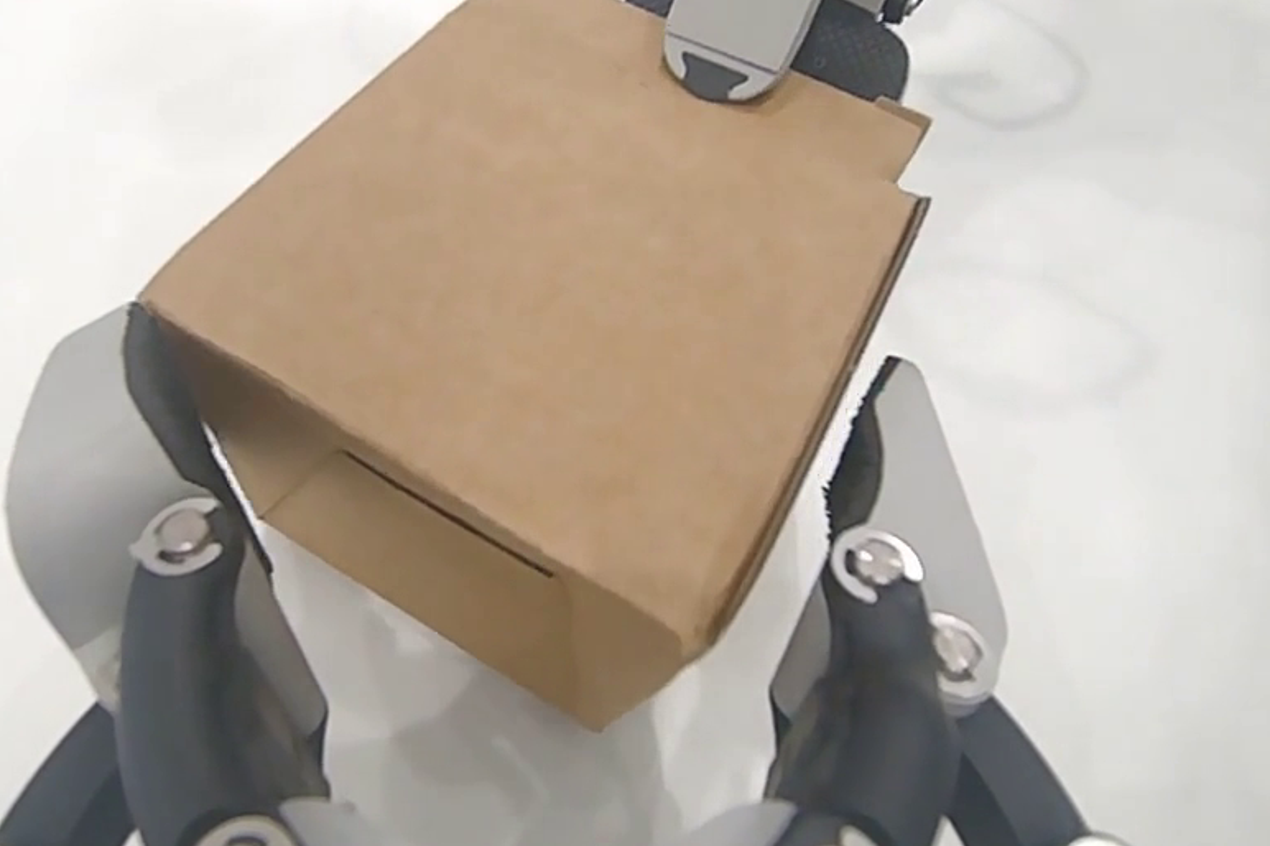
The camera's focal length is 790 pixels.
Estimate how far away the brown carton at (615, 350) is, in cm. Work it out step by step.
Actual span ≈ 8.4 cm
Endpoints: (268, 173), (816, 453)
Apparent span = √((816 - 268)² + (453 - 173)²) = 615 px
Depth = focal length · actual span / apparent span = 790 · 8.4 / 615 = 10.8 cm
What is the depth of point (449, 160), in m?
0.115
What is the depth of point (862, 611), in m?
0.083
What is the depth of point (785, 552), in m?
0.168
